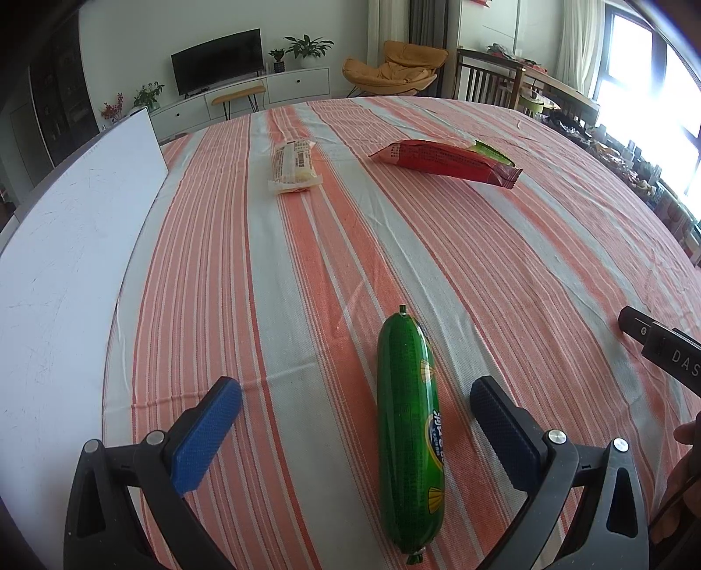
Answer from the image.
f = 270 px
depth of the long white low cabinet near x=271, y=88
roughly 1.840 m

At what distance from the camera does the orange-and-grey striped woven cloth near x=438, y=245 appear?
roughly 0.164 m

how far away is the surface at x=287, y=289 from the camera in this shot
roughly 0.143 m

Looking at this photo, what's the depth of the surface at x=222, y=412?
roughly 0.087 m

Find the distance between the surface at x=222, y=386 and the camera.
roughly 0.093 m

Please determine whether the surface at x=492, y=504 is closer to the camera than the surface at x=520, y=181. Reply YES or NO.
YES

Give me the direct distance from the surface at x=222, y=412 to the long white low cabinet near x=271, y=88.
roughly 2.761 m

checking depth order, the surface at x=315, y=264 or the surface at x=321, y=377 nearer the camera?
the surface at x=321, y=377

